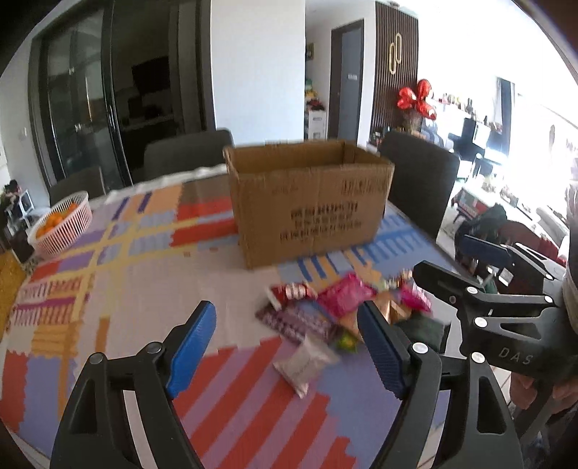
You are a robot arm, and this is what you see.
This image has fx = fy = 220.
Input: What distance separates the point at (261,319) from the camera?
Output: 27.3 centimeters.
Input: what is distance of the point at (311,174) to the camera
Output: 25.9 centimeters.
Input: Determine whether the point at (228,103) is located at a distance greater than 60 centimeters from the camera. Write 1 for yes and 0 for no.
Output: 1
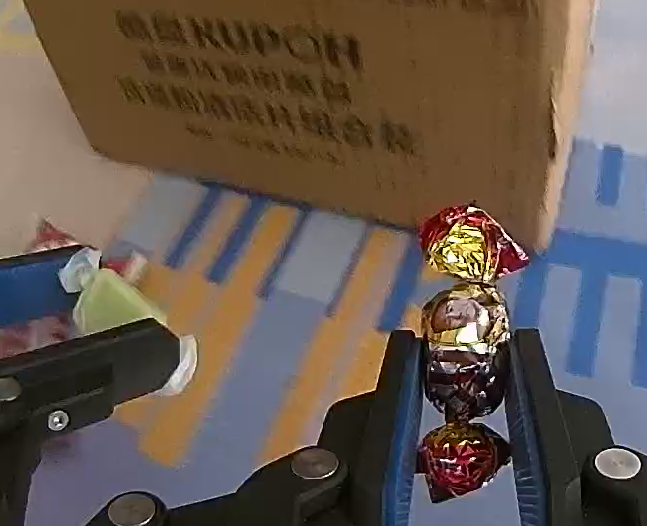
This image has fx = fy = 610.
Input: What distance separates the point at (343,510) from the camera?
Output: 8.0 centimeters.
Input: what is distance of the point at (385,183) to the camera
Output: 22.4 centimeters.
Input: Determine whether the point at (141,326) is located at a distance greater than 6.9 centimeters from the camera. Write 1 for yes and 0 for no.
Output: 1
